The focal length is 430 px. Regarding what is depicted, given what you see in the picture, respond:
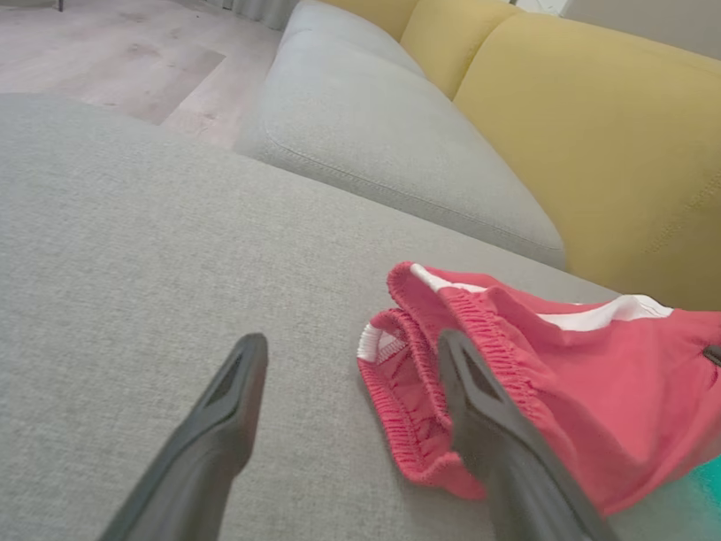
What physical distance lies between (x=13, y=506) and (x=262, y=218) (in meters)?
0.228

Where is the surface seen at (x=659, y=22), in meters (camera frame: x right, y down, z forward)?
(0.821, -0.681, 1.226)

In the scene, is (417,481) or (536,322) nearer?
(417,481)

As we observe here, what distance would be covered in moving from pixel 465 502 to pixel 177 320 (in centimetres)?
16.4

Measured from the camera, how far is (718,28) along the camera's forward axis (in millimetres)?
1038

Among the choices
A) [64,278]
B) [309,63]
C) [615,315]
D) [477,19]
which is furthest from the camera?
[477,19]

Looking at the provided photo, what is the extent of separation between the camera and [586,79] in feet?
3.001

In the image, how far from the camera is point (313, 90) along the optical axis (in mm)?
780

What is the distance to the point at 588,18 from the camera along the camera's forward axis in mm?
1545

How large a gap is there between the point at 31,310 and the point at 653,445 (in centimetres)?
30.1

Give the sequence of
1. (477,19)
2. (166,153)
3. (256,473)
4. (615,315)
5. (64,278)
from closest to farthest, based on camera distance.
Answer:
1. (256,473)
2. (64,278)
3. (615,315)
4. (166,153)
5. (477,19)

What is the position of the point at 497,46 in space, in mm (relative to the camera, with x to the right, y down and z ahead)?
(417, -681, 1375)

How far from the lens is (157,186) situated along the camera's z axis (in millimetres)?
308

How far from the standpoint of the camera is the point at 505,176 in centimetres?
84.1

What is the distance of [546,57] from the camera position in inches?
42.96

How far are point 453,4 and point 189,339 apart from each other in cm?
207.4

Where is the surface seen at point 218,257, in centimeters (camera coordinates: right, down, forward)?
(-8.6, -0.8, 26.4)

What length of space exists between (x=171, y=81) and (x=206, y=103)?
18.1cm

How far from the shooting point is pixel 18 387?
0.159 metres

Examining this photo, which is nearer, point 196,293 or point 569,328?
point 196,293

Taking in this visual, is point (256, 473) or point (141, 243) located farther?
point (141, 243)

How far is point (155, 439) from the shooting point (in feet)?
0.536

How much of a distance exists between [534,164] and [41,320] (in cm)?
99.0
